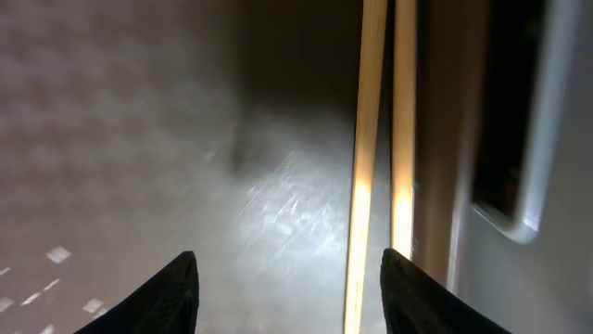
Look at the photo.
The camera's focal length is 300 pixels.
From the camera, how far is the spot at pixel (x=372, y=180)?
The spot at pixel (x=372, y=180) sits about 11.9 centimeters away.

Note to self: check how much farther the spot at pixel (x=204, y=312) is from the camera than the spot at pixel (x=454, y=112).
Roughly 4.9 centimeters farther from the camera.

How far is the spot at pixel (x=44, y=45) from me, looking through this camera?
I'd estimate 11.0 centimeters.

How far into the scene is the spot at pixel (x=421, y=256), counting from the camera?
It's 12.7 centimeters away.

